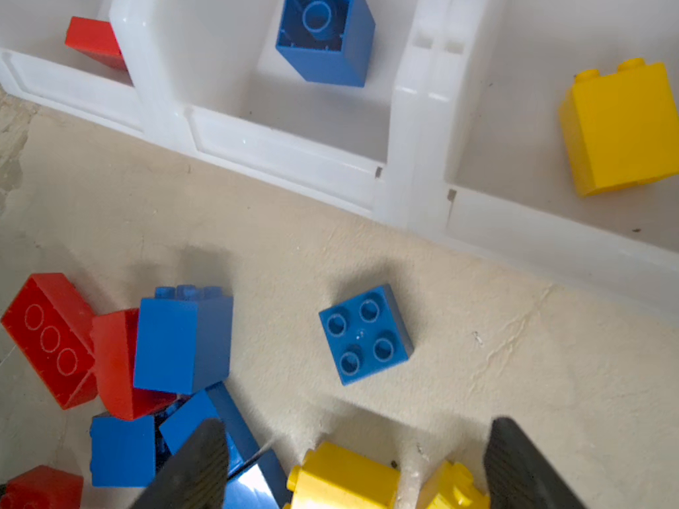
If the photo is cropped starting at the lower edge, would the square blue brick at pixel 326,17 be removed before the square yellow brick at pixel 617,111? no
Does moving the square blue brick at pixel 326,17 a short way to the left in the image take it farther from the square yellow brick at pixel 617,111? yes
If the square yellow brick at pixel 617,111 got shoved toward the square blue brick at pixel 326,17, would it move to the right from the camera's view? no
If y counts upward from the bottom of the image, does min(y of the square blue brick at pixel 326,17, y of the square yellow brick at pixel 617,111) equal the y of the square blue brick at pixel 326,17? no
